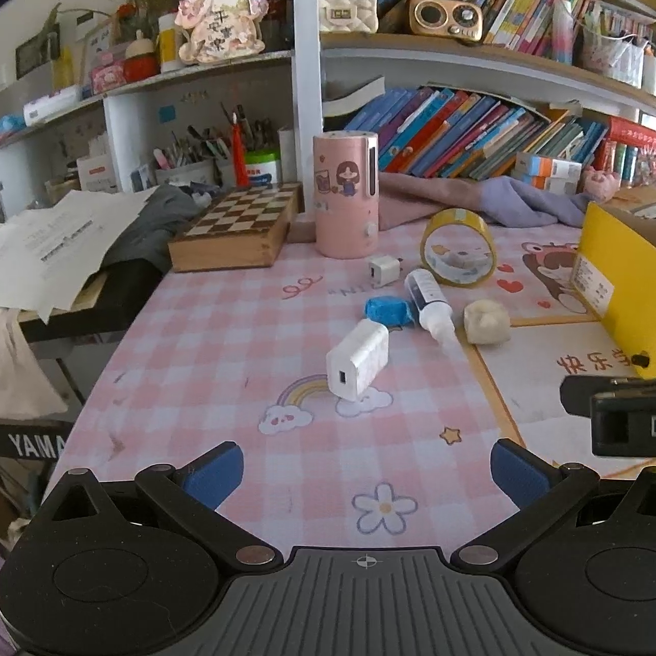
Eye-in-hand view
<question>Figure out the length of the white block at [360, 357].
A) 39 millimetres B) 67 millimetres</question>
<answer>B)</answer>
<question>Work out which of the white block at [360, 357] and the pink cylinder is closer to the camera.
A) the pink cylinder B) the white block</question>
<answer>B)</answer>
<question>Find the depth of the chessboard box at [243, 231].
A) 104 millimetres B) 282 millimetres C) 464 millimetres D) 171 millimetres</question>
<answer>C)</answer>
